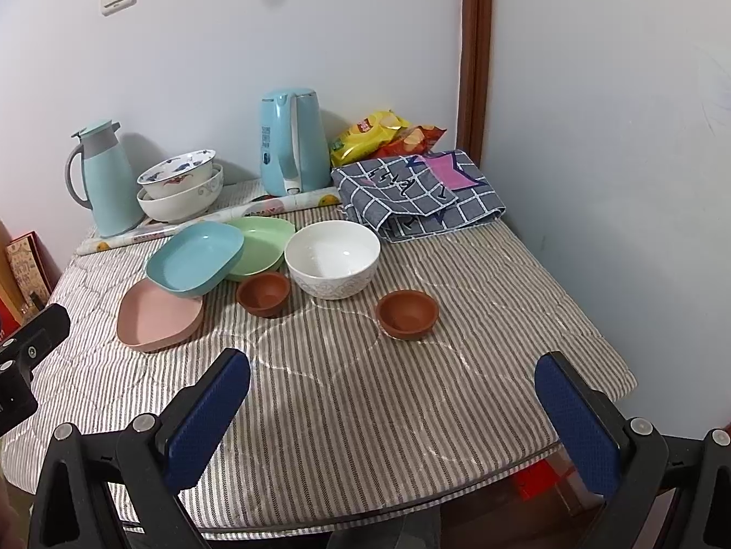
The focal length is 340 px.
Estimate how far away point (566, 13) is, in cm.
40.6
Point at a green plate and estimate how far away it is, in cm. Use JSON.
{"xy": [266, 235], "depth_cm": 52.6}
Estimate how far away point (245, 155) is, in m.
0.693
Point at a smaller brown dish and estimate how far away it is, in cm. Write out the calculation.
Position in the image: (406, 313)
Opposite edges: (376, 315), (438, 315)
Apparent size = 438 - 376 = 62 px
Physical size ~ 7.1 cm
Depth = focal length * physical size / apparent size = 340 * 7.1 / 62 = 38.9 cm
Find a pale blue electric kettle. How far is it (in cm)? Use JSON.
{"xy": [293, 158], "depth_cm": 54.1}
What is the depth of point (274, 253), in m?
0.502
